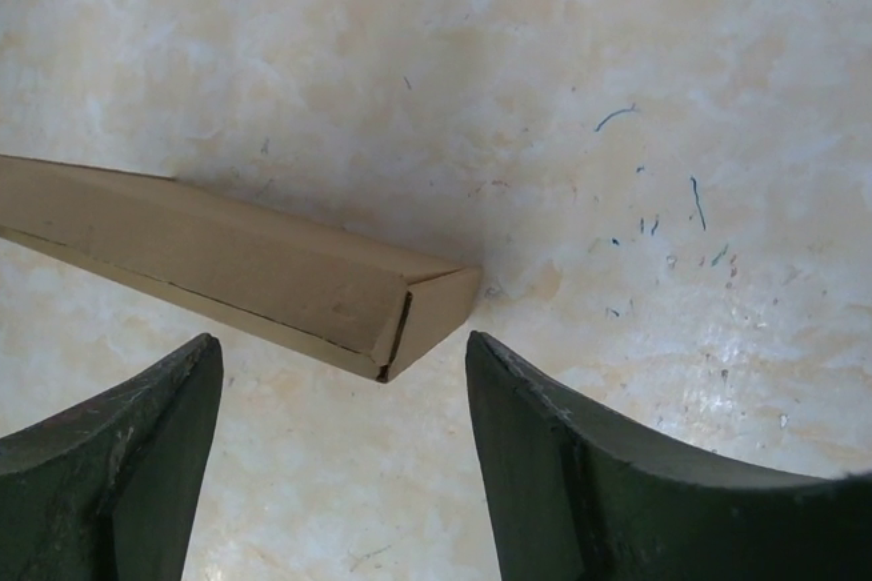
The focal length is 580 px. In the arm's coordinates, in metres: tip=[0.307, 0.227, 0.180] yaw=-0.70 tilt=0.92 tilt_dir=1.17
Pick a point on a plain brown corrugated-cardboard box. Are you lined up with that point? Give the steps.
Plain brown corrugated-cardboard box: pixel (344, 297)
Going straight down, the gripper lands at: (366, 336)
Offset right in the picture ~ -0.010 m
Offset up in the picture ~ 0.010 m
Picture right, in the arm's axes = (cos(yaw), sin(yaw)) = (cos(-0.70), sin(-0.70)) = (0.765, -0.644)
Picture up, in the arm's axes = (-sin(yaw), cos(yaw)) = (0.644, 0.765)
Move = offset right * picture right + offset up * picture up = -0.010 * (0.765, -0.644) + 0.010 * (0.644, 0.765) = (-0.001, 0.014) m
Goal = tip + move = (0.307, 0.227) + (-0.001, 0.014) = (0.306, 0.241) m
Distance to move = sqrt((-0.001)**2 + 0.014**2) = 0.014 m
Lined up (within 0.02 m)? 0.014 < 0.02, so yes
